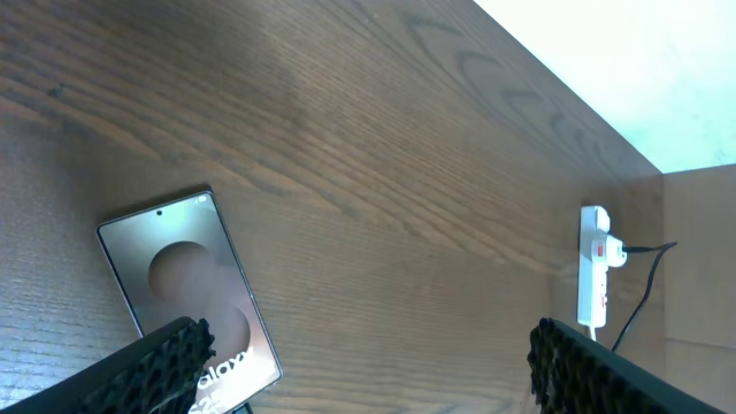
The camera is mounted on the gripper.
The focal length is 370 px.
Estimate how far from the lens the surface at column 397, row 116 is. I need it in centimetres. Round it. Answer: 42 centimetres
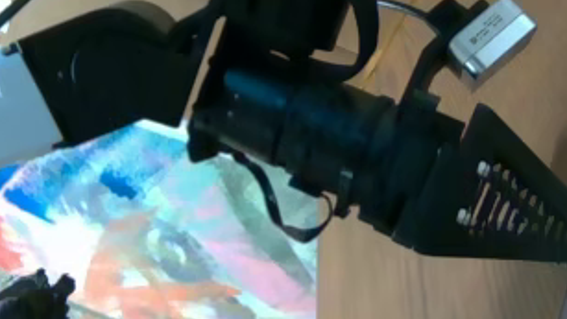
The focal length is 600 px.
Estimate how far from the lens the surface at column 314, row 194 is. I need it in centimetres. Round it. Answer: 30 centimetres
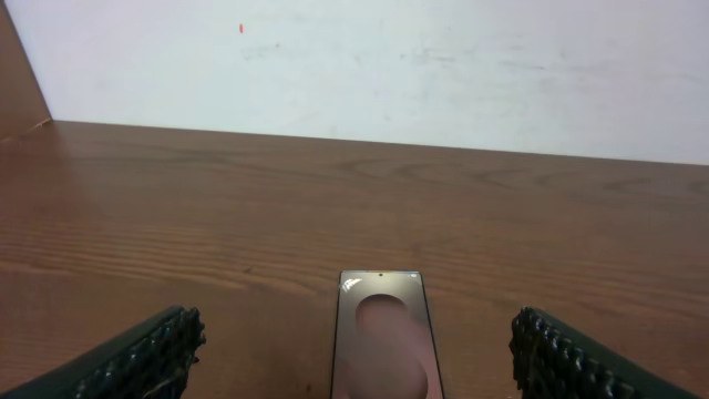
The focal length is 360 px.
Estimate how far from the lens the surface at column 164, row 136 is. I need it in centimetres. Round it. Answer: 58 centimetres
